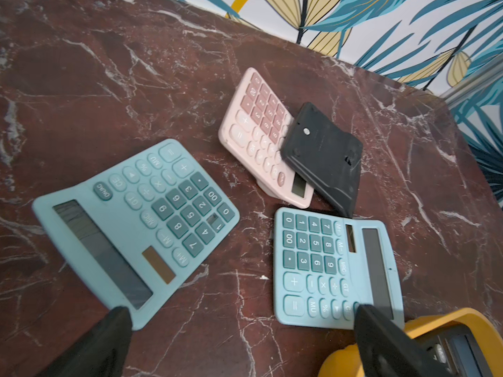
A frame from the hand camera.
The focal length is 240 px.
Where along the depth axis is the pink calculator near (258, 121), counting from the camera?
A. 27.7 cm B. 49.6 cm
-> A
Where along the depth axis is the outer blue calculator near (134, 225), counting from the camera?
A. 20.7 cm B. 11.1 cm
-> A
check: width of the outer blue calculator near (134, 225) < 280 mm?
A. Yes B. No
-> A
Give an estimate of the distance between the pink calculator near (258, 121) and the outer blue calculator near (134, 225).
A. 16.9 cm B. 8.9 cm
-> A
